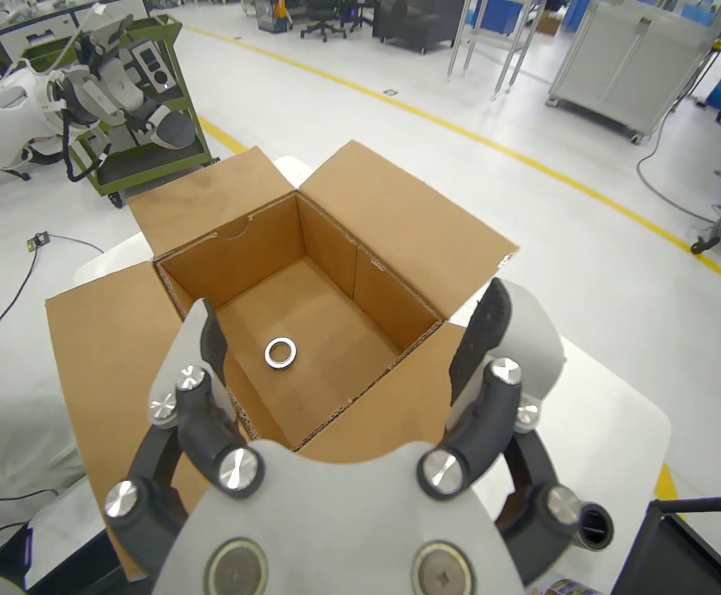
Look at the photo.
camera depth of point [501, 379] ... 7 cm
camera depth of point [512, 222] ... 148 cm
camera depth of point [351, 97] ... 230 cm
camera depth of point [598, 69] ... 188 cm
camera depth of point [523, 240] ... 140 cm
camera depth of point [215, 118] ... 209 cm
